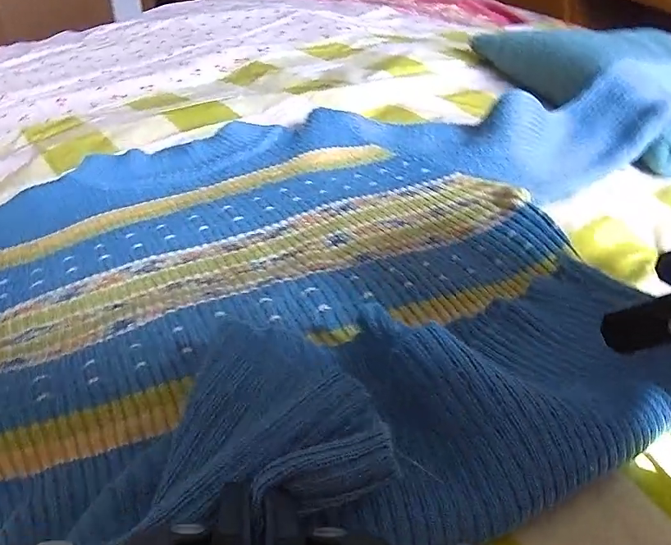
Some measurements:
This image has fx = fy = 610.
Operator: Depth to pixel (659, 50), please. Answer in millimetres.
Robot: I'd say 547 mm.
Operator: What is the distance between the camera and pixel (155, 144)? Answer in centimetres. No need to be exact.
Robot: Approximately 46 cm.
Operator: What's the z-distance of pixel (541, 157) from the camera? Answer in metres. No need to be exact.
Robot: It's 0.40 m away.
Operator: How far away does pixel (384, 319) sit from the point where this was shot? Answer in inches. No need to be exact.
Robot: Around 9 in.
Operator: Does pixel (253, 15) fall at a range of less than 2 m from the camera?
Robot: yes
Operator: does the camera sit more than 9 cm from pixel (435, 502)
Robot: yes
